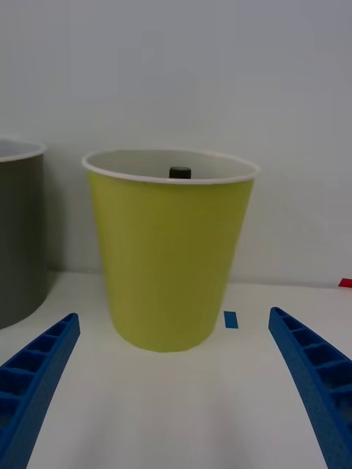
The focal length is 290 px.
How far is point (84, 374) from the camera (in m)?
0.330
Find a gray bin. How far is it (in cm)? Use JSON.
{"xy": [22, 220], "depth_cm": 35.5}
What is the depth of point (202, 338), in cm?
38.2
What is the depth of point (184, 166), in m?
0.422
